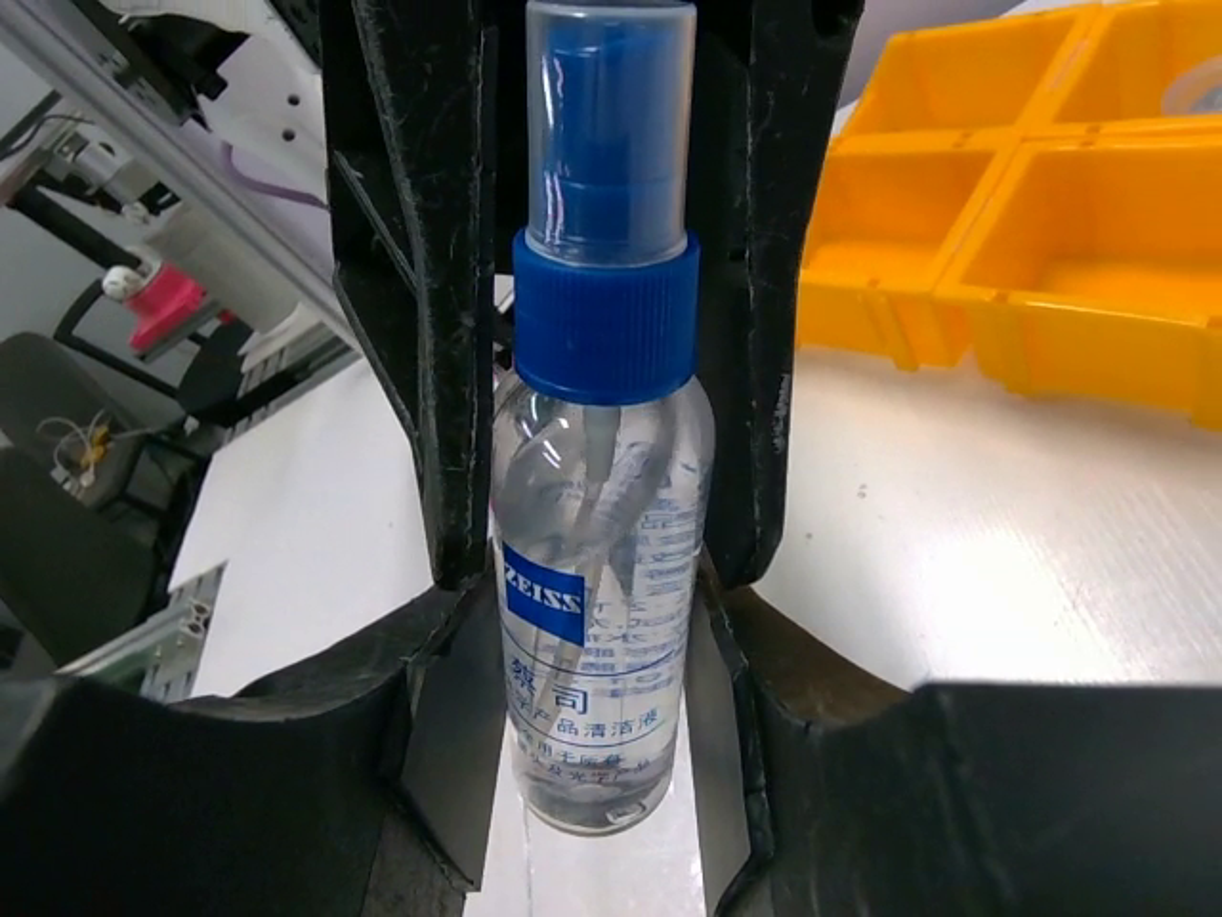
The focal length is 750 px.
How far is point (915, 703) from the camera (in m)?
0.04
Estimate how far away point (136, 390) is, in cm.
254.2
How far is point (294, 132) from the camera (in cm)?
41.7
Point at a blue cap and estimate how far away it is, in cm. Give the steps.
Position in the image: (604, 335)
Opposite edges: (515, 318), (695, 320)
Size in the image = sqrt((695 - 515)**2 + (320 - 318)**2) = 180 px
Physical size ~ 2.1 cm
Distance from the camera = focal length * physical size / size in the image = 750 * 2.1 / 180 = 8.8 cm
